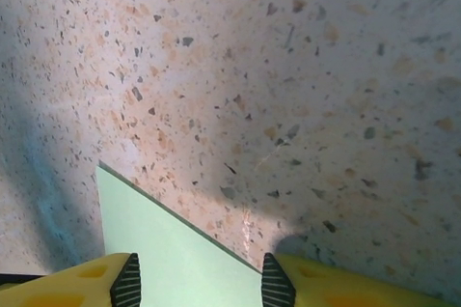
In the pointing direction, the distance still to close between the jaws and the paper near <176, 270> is 0.025 metres.
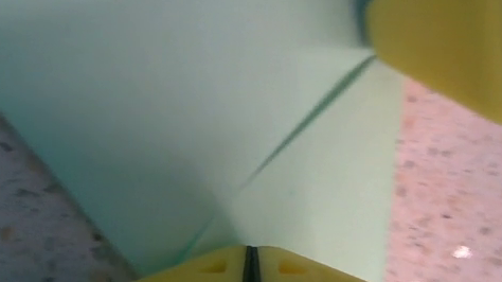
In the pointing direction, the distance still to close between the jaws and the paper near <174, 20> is 0.019 metres.
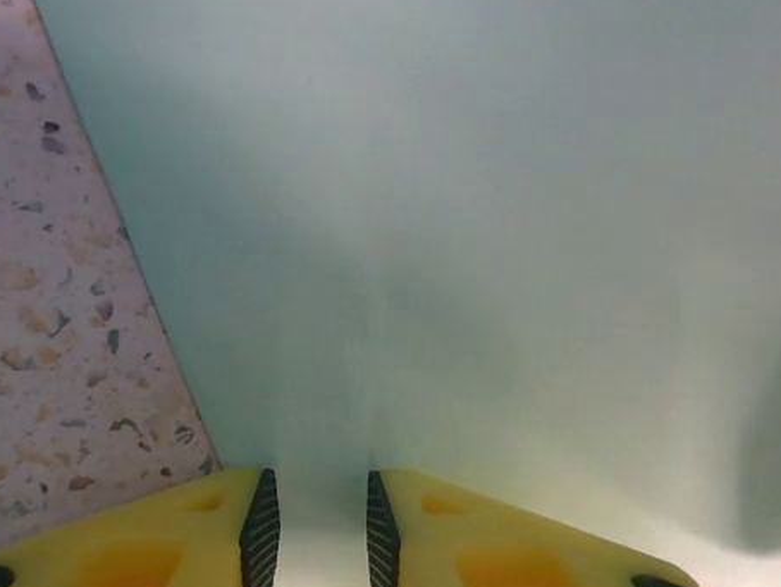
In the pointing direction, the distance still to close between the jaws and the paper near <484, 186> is 0.024 metres.
